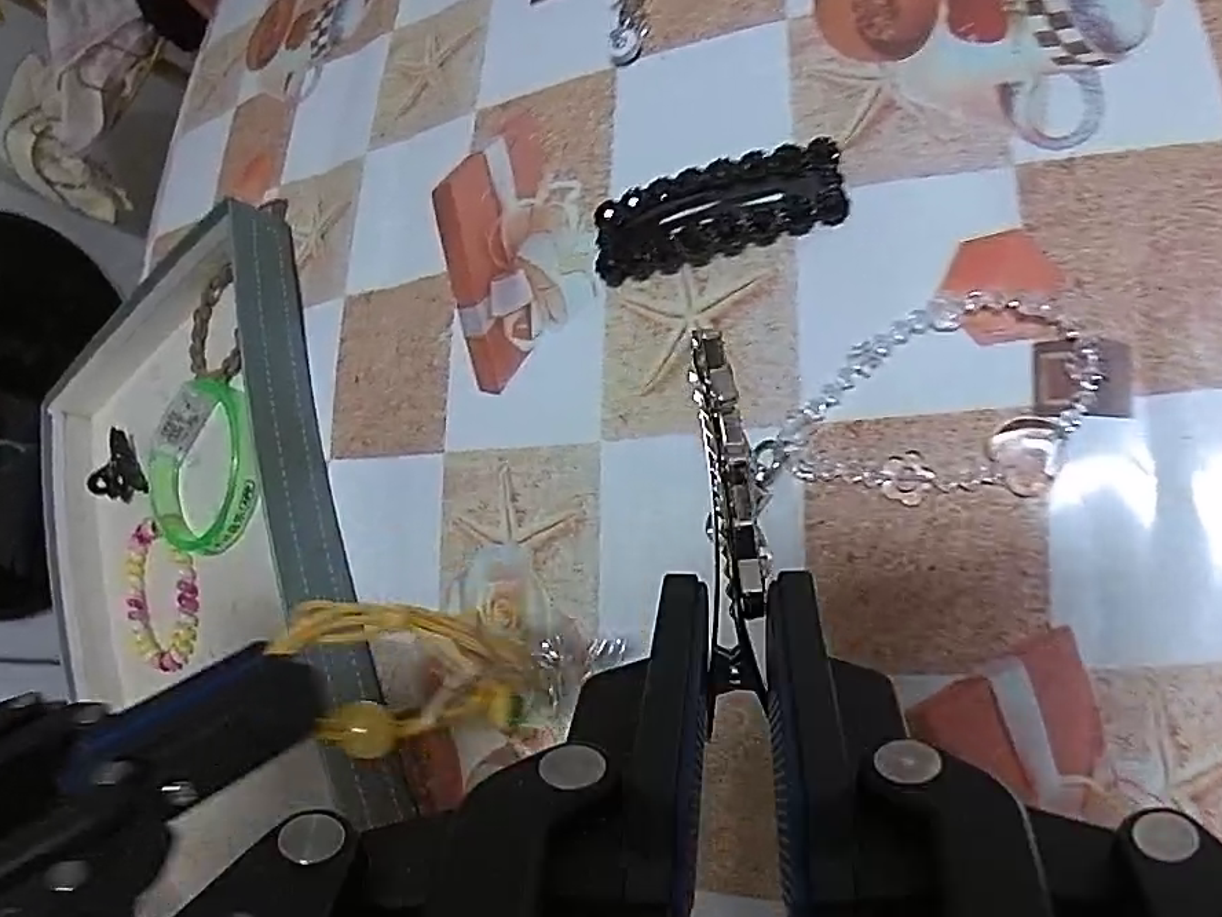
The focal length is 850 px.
Input: So how long's the black barrette @ (732,204), in mm?
Output: Around 79 millimeters, longest side.
